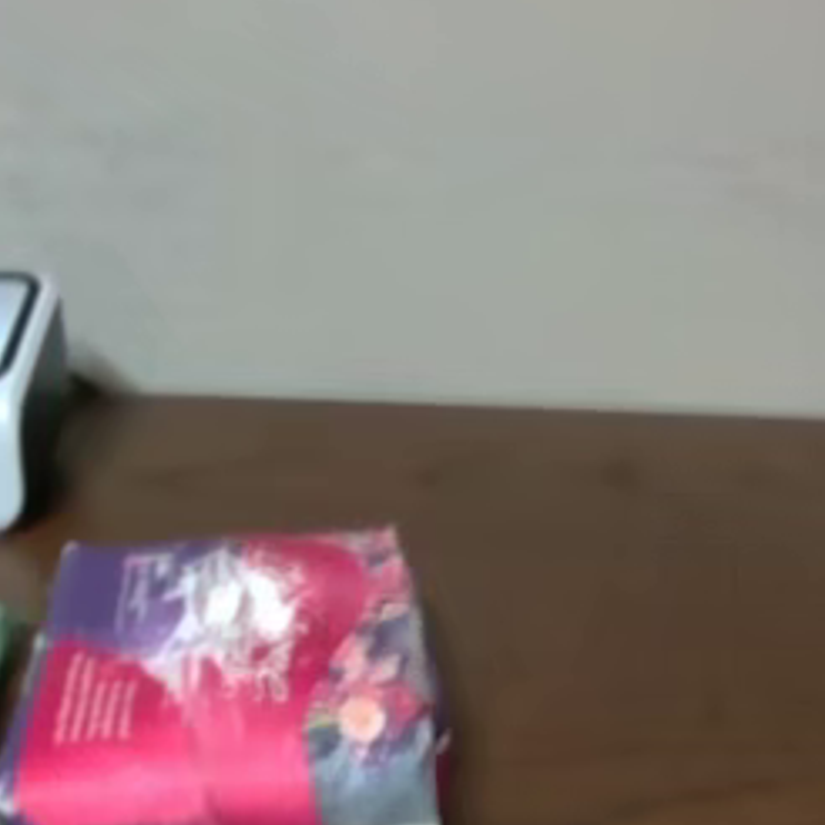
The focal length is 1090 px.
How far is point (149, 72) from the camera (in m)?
0.53
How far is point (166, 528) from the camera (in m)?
0.49
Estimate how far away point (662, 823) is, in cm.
34.1
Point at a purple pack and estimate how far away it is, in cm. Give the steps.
Position in the image: (223, 746)
Opposite edges: (11, 731), (433, 712)
Size in the image = sqrt((433 - 11)^2 + (731 - 712)^2) = 422 px
Physical size: about 11.3 cm
Depth = focal length * physical size / size in the image = 1090 * 11.3 / 422 = 29.2 cm
